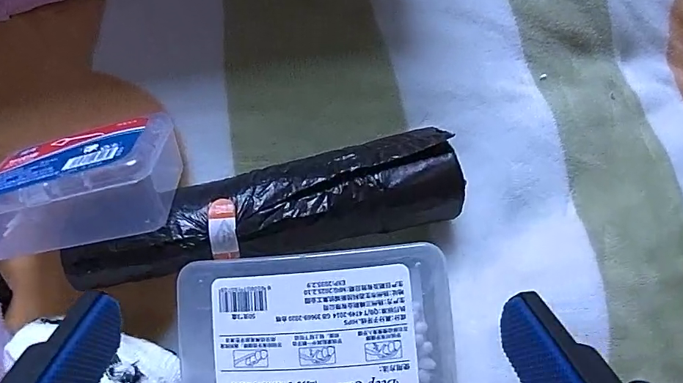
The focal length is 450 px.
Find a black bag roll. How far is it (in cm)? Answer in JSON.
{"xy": [395, 182], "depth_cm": 14.3}
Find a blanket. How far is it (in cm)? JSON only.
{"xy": [648, 50], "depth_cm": 19.8}
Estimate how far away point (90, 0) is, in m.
0.203
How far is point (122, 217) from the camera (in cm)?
12.7
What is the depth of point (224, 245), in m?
0.139
